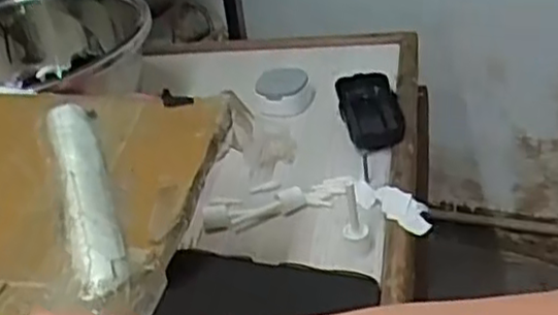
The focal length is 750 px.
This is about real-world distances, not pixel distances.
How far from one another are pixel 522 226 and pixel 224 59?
3.300 ft

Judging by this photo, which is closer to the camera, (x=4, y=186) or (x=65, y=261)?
(x=65, y=261)

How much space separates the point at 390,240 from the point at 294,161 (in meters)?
0.161

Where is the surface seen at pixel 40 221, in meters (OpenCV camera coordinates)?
(-0.134, 0.036, 0.416)

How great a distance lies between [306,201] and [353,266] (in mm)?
102

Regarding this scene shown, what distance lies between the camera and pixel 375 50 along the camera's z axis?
900 millimetres

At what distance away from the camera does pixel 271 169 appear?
694mm

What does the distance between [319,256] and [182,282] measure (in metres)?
0.106

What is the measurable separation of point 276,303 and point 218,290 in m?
0.044

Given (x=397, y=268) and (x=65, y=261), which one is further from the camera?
(x=397, y=268)

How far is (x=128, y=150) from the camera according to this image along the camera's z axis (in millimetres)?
457

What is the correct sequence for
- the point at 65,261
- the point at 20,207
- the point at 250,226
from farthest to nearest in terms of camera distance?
1. the point at 250,226
2. the point at 20,207
3. the point at 65,261

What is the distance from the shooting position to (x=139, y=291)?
13.87 inches

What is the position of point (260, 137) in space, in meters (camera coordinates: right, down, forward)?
(-0.017, -0.018, 0.697)

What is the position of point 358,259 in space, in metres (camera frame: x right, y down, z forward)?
(0.059, 0.076, 0.559)

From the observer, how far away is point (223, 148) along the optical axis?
1.566 ft

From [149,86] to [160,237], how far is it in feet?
1.649

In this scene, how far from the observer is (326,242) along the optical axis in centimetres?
59.3

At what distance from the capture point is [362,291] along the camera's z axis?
0.541m

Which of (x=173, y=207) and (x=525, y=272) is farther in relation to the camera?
(x=525, y=272)

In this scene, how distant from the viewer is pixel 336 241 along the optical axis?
1.926ft

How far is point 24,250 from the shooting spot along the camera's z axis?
407mm

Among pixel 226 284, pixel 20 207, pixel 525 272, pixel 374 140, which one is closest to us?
pixel 20 207
